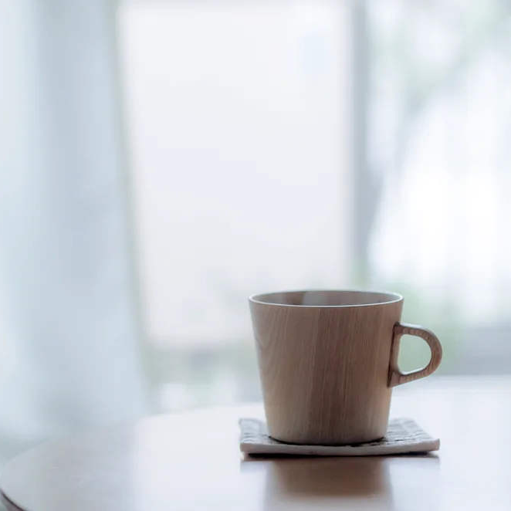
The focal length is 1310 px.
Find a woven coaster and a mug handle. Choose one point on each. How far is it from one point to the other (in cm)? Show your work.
Woven coaster: pixel (387, 445), depth ≈ 72.4 cm
Mug handle: pixel (418, 373), depth ≈ 73.6 cm
Offset across the image ≈ 4.3 cm
Depth offset = 73.6 - 72.4 = 1.2 cm
Straight-line distance = √(offset across the image² + depth offset²) = √(4.3² + 1.2²) = 4.5 cm
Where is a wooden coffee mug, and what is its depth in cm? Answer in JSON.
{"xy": [331, 362], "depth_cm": 72.4}
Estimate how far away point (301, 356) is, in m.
0.728
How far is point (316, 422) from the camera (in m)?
0.729
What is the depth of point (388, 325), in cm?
73.4
